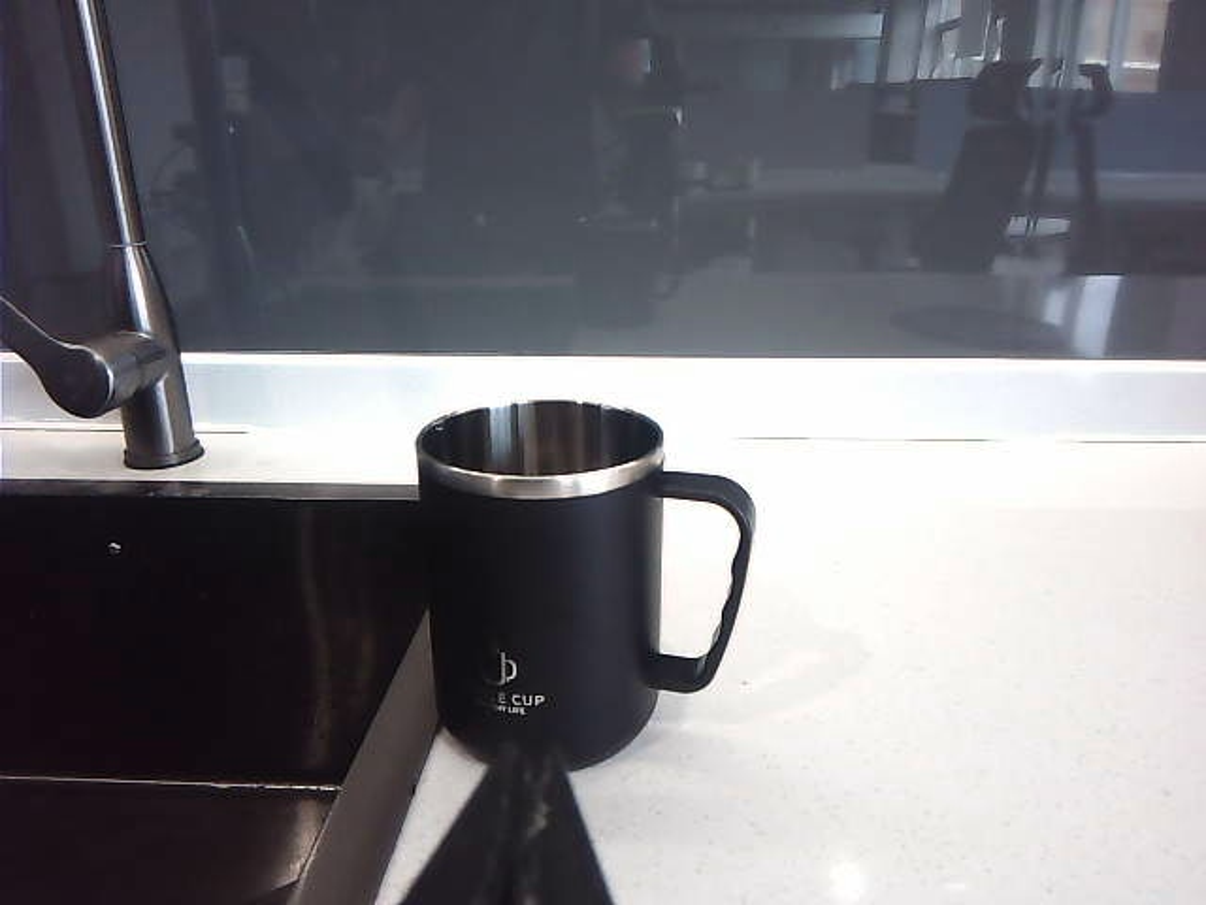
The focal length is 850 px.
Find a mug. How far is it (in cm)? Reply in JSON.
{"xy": [541, 587], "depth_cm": 25.6}
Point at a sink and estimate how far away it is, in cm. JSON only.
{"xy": [172, 643], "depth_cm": 53.0}
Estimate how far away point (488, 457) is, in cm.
30.3
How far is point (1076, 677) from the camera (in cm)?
34.5
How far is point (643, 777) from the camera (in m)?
0.286
